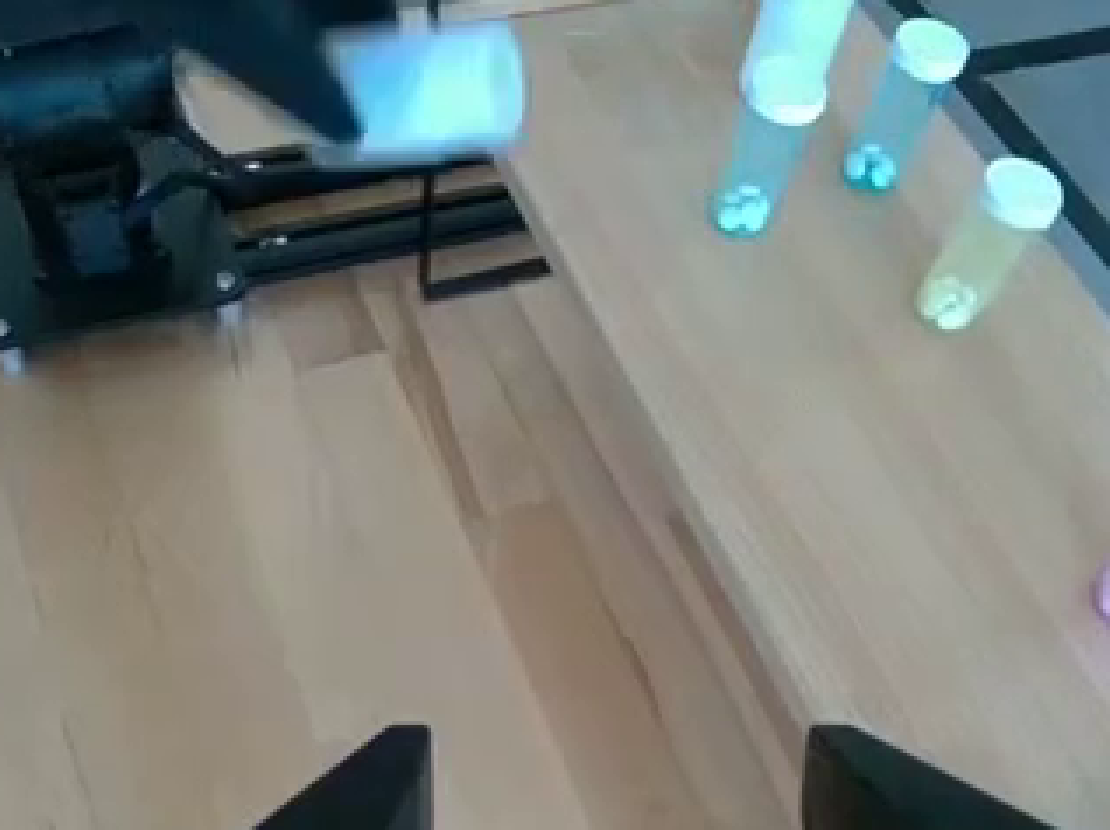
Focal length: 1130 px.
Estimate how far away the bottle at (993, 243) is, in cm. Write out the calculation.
Physical span: about 6.4 cm
Opposite edges: (946, 328), (1037, 167)
Span in the image = sqrt((1037 - 946)^2 + (328 - 167)^2) = 185 px
Distance from the camera = focal length * physical span / span in the image = 1130 * 6.4 / 185 = 39.1 cm
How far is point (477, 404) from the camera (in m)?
0.560
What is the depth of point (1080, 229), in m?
2.024
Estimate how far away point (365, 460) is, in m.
0.537
